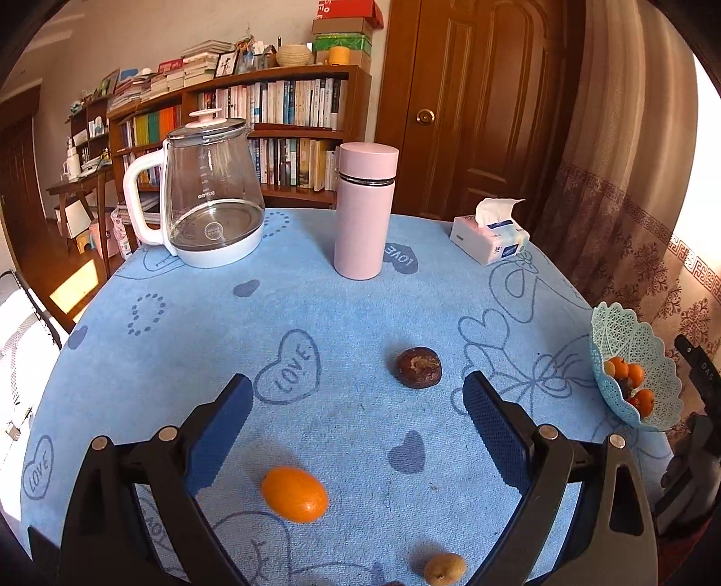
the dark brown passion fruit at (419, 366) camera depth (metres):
0.23
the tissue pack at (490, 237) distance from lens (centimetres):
39
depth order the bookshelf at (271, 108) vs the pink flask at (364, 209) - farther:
bookshelf
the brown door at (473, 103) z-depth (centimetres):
85
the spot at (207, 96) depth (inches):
35
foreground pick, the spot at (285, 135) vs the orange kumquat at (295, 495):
orange kumquat at (295, 495)
